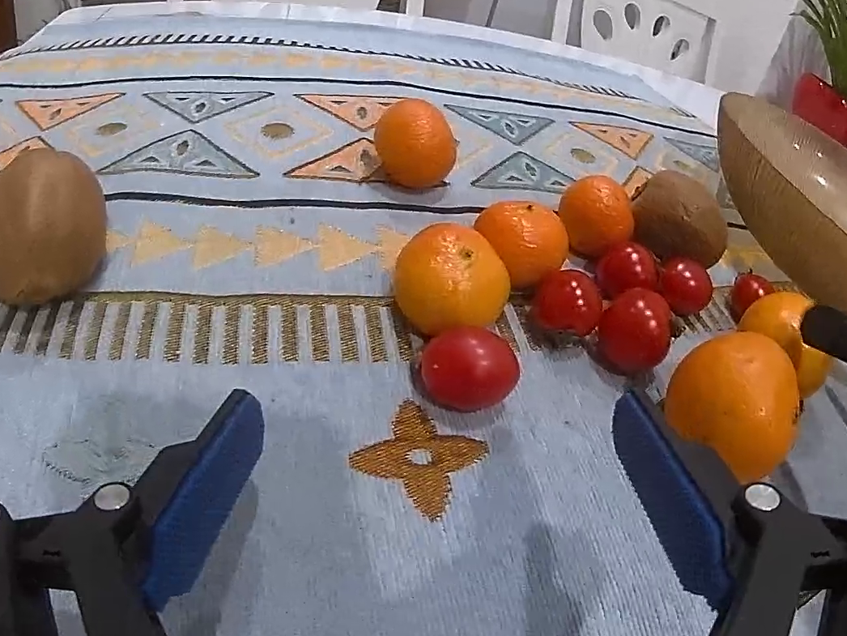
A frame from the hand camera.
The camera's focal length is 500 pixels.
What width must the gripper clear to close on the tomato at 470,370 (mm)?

32 mm

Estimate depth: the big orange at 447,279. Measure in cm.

17.4 cm

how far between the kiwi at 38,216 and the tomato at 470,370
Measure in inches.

6.1 in

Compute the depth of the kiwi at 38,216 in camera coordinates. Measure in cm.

12.9 cm

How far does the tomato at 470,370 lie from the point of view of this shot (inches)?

6.1 in

